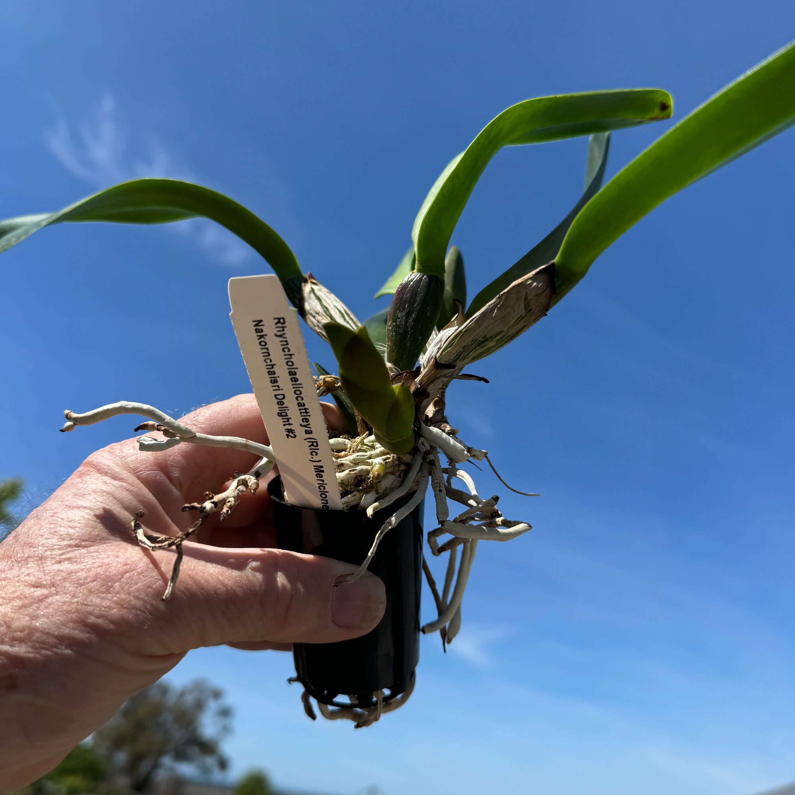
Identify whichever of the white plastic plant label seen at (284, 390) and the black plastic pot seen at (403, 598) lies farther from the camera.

black plastic pot

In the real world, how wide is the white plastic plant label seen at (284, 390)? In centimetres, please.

1.7

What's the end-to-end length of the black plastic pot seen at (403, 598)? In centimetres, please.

6.5

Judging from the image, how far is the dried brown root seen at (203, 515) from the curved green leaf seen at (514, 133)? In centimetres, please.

16.3

